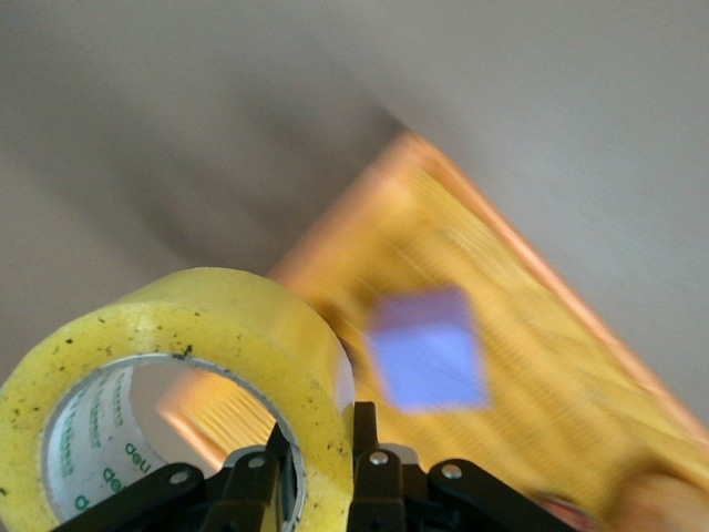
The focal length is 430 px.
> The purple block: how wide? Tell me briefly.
About 0.065 meters across.
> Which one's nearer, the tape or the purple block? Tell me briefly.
It looks like the tape is nearer.
